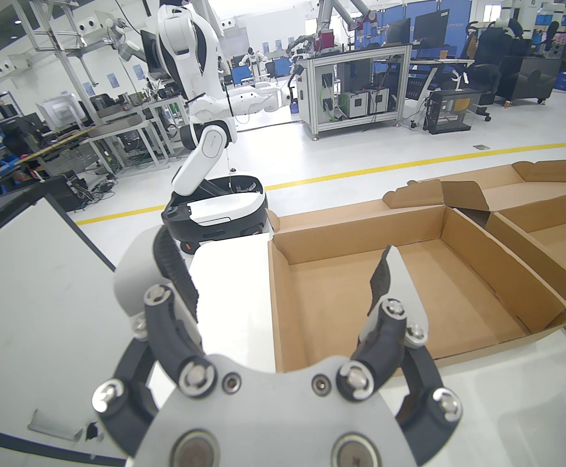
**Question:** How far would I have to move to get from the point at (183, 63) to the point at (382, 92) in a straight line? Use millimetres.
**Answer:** 2805mm

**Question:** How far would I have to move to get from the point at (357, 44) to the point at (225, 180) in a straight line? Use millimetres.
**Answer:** 2988mm

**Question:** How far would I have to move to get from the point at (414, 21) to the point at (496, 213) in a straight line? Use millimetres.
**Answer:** 3788mm

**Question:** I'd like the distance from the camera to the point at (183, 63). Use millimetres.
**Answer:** 858mm

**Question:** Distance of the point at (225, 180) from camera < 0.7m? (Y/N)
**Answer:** N

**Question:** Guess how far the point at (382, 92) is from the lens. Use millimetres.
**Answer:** 2680mm

